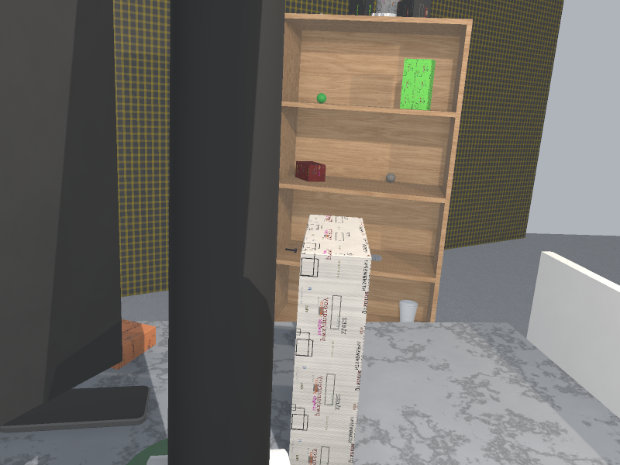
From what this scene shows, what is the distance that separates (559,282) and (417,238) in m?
1.417

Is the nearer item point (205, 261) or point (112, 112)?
point (205, 261)

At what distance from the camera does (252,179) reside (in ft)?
0.724

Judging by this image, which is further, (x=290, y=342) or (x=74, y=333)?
(x=290, y=342)

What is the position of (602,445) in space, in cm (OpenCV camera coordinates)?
(32.7, 23.8, 59.6)

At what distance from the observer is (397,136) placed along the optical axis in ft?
7.202

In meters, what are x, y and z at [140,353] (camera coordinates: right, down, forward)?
(-0.232, 0.166, 0.732)

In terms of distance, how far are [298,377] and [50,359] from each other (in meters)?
0.216

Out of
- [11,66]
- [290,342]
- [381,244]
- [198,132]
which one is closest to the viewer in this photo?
[198,132]

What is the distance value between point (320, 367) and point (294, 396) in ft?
0.126

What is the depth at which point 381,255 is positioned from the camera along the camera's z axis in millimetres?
2237

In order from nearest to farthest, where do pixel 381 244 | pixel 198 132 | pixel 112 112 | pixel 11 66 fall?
pixel 198 132 < pixel 11 66 < pixel 112 112 < pixel 381 244

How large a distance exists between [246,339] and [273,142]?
0.085m

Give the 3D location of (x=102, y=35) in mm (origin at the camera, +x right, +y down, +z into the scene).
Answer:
(-174, -166, 449)

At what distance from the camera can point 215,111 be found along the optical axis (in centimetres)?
21.3

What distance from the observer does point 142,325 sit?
0.759m

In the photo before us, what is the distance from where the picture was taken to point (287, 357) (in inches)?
29.59

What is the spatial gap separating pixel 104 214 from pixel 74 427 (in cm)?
24.6

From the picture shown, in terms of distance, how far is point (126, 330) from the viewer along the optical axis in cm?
73.9

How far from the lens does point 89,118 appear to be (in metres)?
0.450

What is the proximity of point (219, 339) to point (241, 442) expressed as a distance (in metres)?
0.049

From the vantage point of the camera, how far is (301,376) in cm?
49.5

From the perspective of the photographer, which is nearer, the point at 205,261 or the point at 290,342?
the point at 205,261
